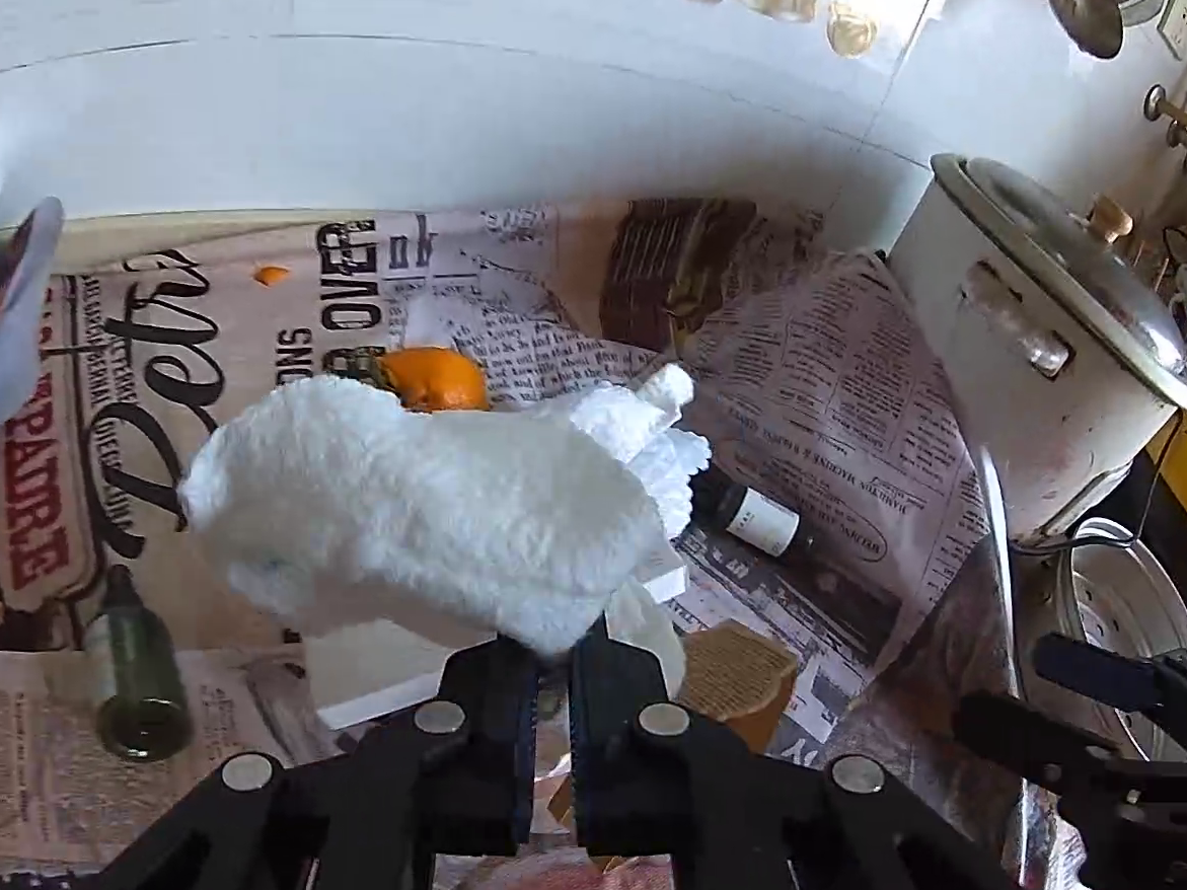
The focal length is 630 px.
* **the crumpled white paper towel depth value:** 9.6 cm
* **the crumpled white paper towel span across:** 3.9 cm
